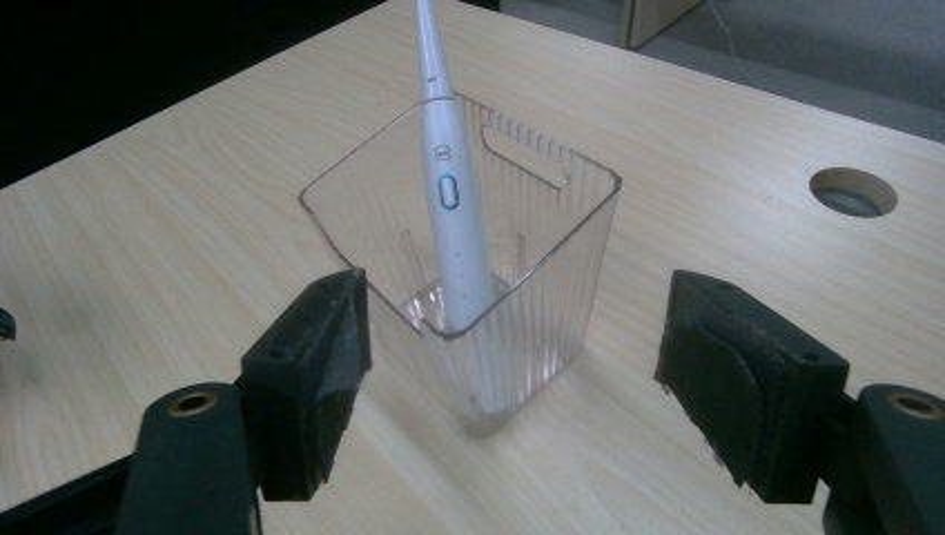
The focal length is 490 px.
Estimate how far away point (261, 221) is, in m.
0.366
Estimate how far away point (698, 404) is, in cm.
8.5
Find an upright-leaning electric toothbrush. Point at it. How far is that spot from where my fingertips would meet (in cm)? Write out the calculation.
Where the fingertips would meet: pixel (509, 295), depth: about 11.2 cm
Upright-leaning electric toothbrush: pixel (451, 183), depth: about 22.0 cm
Ahead = object depth - fingertip depth = 22.0 - 11.2 = 10.8 cm
Right of the fingertips: about -1.8 cm
Down from the fingertips: about -4.4 cm
Straight-line distance = sqrt(ahead^2 + right^2 + down^2) = sqrt(10.8^2 + (-1.8)^2 + (-4.4)^2) = 11.8 cm
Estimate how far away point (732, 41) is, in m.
1.608
